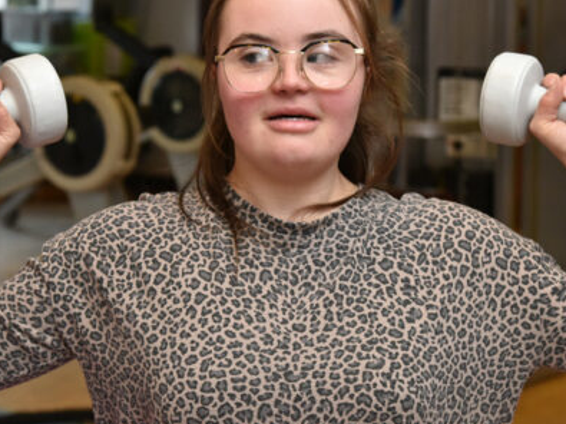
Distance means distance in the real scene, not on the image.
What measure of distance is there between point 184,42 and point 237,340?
804 centimetres

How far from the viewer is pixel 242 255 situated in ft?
4.66

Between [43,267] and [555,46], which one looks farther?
[555,46]

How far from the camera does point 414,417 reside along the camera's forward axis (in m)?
1.37

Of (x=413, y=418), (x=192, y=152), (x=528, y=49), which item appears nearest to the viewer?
(x=413, y=418)

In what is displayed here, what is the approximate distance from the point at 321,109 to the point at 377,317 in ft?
0.69

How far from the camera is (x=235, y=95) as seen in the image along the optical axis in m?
1.42

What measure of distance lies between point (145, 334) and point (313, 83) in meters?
0.29

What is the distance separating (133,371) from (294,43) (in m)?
0.36

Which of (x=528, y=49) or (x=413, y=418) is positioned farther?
(x=528, y=49)

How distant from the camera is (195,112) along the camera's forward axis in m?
7.44

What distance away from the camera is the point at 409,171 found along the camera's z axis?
5286mm

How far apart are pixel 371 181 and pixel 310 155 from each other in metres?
0.15

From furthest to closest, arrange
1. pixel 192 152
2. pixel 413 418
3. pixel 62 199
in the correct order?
1. pixel 62 199
2. pixel 192 152
3. pixel 413 418

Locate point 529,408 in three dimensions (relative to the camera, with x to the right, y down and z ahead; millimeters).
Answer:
(794, 635, 4738)

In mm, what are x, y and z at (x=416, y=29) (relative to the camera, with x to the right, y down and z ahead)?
(470, -645, 5116)

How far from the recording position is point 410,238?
4.74ft

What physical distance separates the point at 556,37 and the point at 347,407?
4.57 meters

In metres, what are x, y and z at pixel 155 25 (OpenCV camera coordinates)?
(-0.83, -1.22, 9.39)

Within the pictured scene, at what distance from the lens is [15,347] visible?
1.44 metres

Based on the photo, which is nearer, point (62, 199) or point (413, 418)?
point (413, 418)

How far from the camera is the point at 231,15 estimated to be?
146 centimetres

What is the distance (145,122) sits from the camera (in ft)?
24.7
